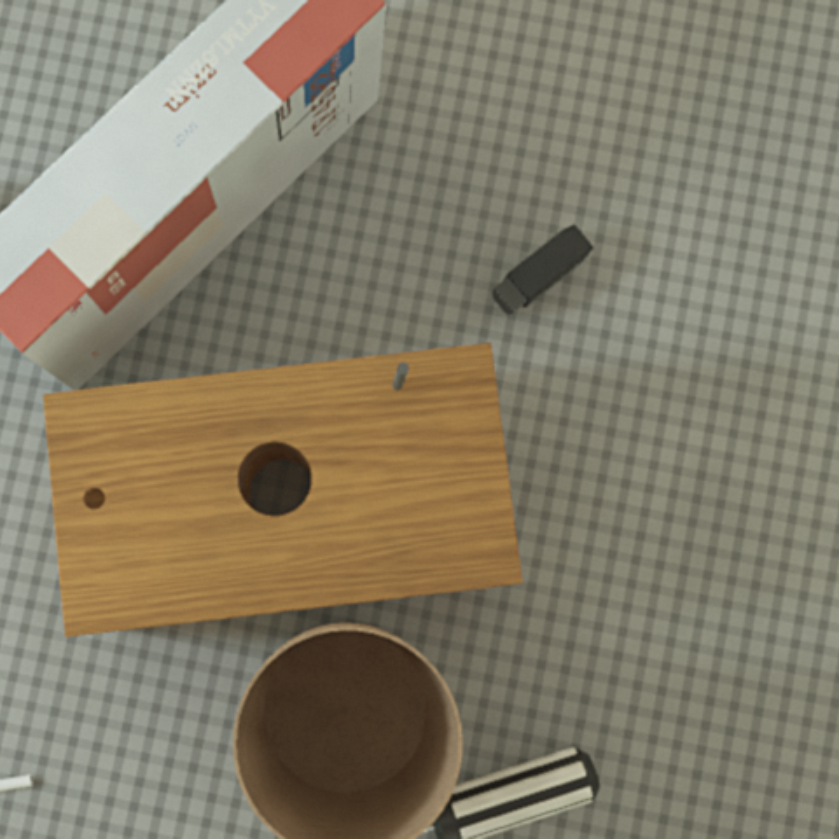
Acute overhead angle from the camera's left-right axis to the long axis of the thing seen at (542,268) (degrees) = 39
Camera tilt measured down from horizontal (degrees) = 82
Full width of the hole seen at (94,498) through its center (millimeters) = 8
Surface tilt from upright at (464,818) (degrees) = 83
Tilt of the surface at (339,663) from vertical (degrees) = 90
